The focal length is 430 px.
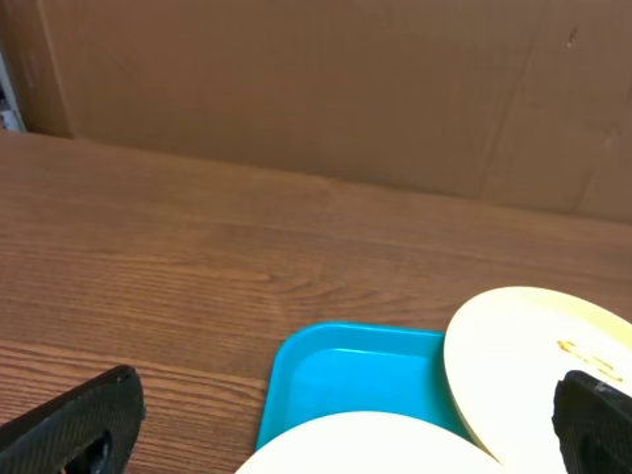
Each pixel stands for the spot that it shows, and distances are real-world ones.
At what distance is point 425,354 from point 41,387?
26.2 centimetres

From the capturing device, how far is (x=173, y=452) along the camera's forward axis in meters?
0.25

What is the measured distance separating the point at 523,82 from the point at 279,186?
0.33 meters

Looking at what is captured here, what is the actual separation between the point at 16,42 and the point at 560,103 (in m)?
0.72

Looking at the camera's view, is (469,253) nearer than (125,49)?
Yes

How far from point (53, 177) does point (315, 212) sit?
12.44 inches

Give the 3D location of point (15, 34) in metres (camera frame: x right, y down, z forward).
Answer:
(-0.401, -0.271, 0.602)

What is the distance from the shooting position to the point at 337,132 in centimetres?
58.6

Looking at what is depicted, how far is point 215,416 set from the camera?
273 mm

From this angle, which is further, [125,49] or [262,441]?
[125,49]

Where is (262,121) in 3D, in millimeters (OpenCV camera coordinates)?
(-72, -159, 599)

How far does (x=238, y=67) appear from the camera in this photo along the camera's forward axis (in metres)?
0.57

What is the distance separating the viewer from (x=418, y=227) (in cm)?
51.2

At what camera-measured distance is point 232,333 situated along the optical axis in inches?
13.22

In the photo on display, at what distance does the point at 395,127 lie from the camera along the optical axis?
1.863 ft

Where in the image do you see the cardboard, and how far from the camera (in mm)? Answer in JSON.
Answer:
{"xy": [323, 79], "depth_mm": 553}

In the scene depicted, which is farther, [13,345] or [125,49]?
[125,49]

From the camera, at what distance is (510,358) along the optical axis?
0.31m
